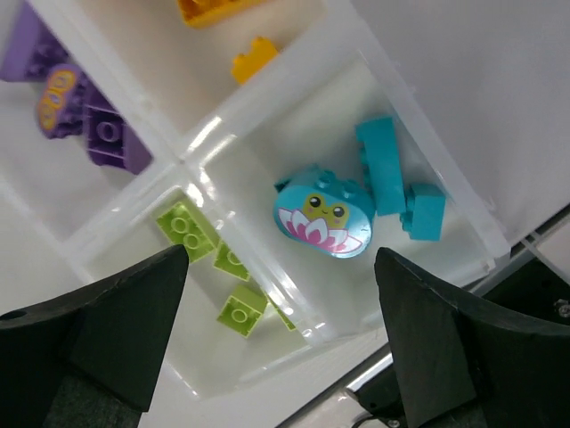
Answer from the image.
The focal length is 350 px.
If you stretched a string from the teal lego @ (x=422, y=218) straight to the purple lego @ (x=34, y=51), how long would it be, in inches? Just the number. 11.3
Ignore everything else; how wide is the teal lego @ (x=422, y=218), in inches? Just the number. 0.9
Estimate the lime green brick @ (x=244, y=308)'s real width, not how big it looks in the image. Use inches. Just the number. 1.2
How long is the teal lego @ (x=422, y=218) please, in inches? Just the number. 1.5
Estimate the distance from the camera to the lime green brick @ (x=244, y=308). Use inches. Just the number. 11.4
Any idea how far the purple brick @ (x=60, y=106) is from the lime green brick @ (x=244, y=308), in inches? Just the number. 8.0
